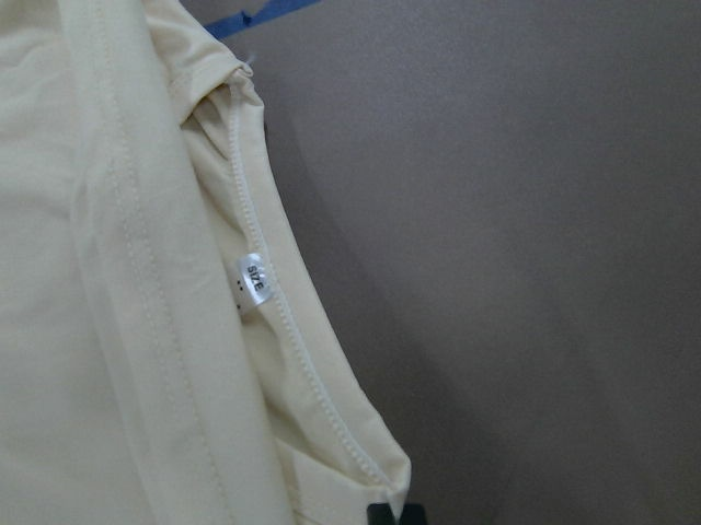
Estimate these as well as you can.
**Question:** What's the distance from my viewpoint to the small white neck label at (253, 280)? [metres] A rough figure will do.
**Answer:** The small white neck label at (253, 280) sits about 0.19 m away.

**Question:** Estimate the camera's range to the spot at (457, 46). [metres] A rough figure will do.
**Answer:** I'd say 0.22 m.

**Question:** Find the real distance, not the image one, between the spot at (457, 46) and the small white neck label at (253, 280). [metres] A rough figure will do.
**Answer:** About 0.14 m.

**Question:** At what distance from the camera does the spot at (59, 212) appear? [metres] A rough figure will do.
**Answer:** I'd estimate 0.21 m.

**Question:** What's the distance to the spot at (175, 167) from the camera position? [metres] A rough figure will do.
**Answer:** Depth: 0.19 m.

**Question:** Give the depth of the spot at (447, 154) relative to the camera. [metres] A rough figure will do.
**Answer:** 0.21 m from the camera.

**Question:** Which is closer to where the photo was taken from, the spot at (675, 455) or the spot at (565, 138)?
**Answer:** Should be the spot at (675, 455).

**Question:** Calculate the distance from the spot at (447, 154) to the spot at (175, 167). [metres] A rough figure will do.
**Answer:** ~0.11 m

